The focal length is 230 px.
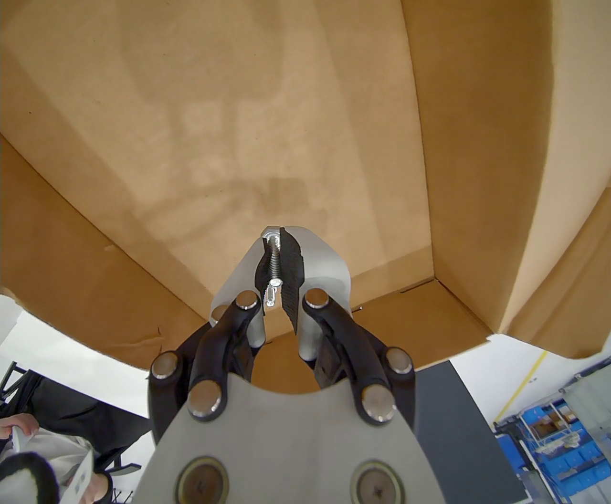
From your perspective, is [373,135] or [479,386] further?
[479,386]

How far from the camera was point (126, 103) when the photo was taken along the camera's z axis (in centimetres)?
10.7

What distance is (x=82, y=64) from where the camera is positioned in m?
0.096

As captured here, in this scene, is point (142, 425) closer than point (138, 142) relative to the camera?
No

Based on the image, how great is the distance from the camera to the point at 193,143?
0.120 metres

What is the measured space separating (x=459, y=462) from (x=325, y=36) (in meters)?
0.936

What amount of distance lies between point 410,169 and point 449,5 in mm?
79

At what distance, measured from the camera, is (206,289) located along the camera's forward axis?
0.596 feet

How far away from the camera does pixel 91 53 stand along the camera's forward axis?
0.308 feet

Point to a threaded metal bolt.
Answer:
(273,273)

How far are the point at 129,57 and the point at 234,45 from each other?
0.047 m

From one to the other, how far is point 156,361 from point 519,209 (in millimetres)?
152

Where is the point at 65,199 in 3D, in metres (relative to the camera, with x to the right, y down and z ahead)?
(-0.131, -0.025, 0.129)

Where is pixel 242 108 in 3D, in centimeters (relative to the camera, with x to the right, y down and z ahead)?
(-2.5, -6.7, 11.3)

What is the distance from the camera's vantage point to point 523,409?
3.610m

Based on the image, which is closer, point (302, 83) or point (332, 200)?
point (302, 83)

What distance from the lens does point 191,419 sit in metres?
0.053

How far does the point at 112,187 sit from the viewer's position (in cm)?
12.9
